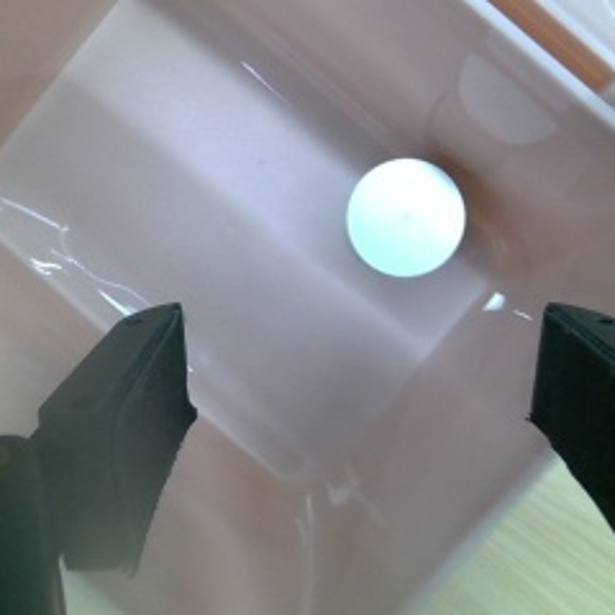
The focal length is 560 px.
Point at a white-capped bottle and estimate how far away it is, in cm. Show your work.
Location: (406, 219)
Edges: (347, 219), (465, 219)
Size in pixels = 465 - 347 = 118 px
Real size ≈ 4.0 cm
Distance = focal length · real size / size in pixels = 560 · 4.0 / 118 = 19.0 cm
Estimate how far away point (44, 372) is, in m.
0.191
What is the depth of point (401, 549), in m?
0.153
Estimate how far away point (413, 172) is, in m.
0.188
